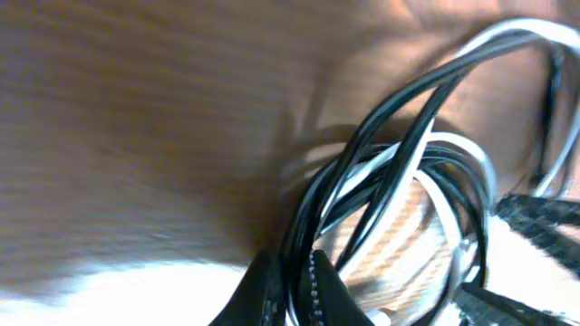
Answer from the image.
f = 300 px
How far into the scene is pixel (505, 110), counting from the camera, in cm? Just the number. 13.2
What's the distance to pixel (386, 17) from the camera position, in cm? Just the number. 8.7
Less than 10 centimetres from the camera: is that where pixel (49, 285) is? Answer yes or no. Yes.
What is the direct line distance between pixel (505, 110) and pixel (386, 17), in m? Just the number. 0.085
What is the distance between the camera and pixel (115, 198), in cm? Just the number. 7.2
